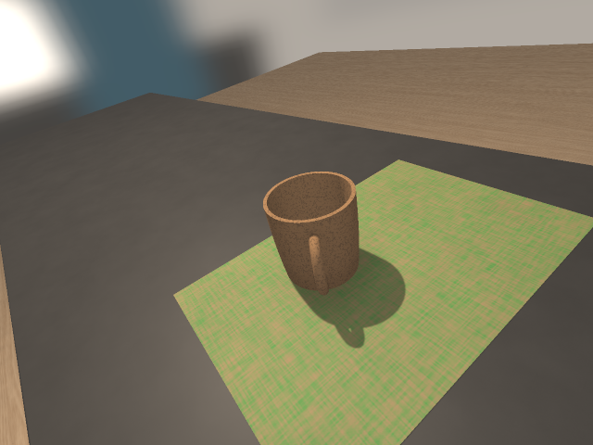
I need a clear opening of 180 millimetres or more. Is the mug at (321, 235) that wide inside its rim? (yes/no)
No.

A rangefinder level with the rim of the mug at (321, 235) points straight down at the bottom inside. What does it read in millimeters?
About 89 millimetres.

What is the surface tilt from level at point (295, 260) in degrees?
About 87 degrees.

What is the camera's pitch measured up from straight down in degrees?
About 55 degrees.

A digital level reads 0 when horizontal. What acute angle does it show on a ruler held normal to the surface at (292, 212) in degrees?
About 2 degrees.

